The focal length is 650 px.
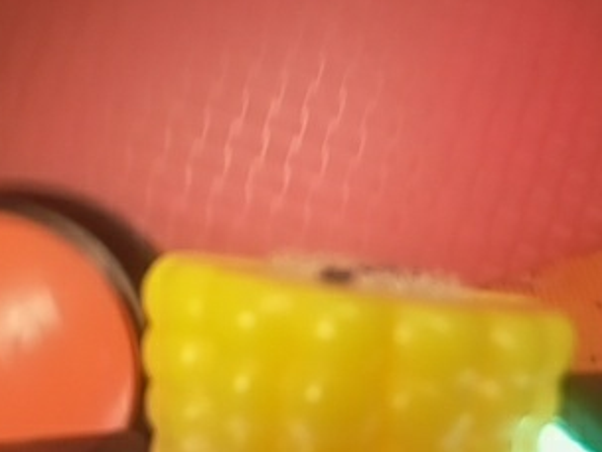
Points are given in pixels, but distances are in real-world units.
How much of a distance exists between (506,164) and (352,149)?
1.70 inches

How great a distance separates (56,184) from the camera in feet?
0.574

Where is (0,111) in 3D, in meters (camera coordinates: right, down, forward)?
(-0.080, -0.030, 0.176)

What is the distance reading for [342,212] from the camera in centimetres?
17.6

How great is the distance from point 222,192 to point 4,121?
0.198 feet

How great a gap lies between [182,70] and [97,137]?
0.094 ft

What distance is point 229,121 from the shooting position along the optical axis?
0.177m

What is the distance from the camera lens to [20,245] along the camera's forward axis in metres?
0.148

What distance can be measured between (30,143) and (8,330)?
0.055 metres

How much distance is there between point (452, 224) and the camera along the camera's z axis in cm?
17.6

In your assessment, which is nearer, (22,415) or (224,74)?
(22,415)

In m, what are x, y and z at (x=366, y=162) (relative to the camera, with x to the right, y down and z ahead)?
(0.017, -0.017, 0.177)

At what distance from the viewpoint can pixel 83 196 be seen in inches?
6.89

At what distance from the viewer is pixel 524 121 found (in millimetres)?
178

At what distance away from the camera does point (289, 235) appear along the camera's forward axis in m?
0.175

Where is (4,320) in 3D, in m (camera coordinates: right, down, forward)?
(-0.065, 0.021, 0.144)

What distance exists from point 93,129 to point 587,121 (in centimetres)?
13.6

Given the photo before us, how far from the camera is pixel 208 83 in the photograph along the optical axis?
17.7cm
